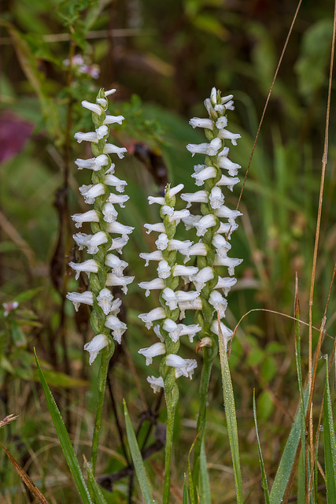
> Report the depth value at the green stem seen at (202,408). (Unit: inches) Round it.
15 in.
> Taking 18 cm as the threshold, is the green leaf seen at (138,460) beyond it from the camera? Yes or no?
Yes.
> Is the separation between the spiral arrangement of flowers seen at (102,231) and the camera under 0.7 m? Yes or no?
Yes.
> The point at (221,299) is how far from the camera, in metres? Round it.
0.36 m.
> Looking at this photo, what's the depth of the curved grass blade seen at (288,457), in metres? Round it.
0.37 m.
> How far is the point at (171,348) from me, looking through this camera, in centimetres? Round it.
35 cm.
